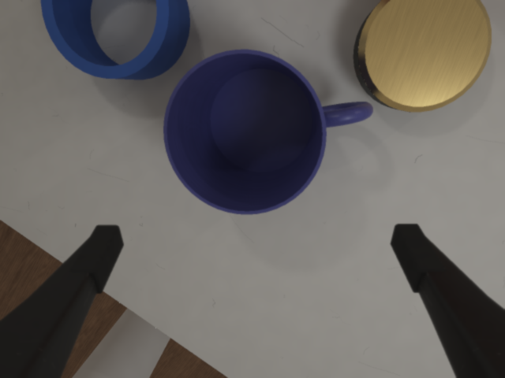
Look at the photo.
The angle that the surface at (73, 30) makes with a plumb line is 0°.
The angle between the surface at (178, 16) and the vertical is 0°.
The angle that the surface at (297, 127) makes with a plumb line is 90°.
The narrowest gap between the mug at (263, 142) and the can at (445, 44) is 11 mm.
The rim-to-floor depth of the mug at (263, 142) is 91 mm.
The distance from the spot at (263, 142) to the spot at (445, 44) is 146 mm.
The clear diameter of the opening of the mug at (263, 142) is 92 mm.
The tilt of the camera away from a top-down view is 17°.
